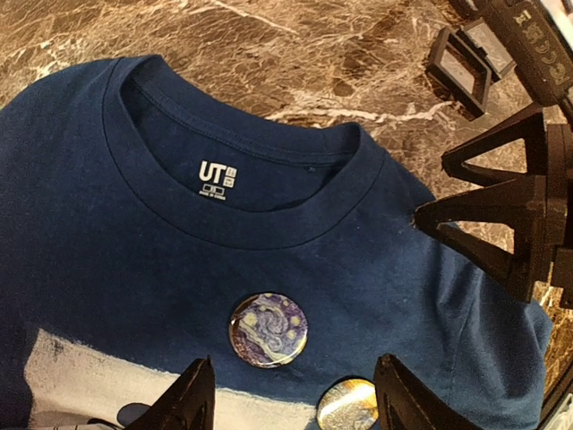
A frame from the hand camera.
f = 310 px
- Could you estimate how far the garment near (128, 268) is from the fingertips of the gripper?
- About 10.9 centimeters.
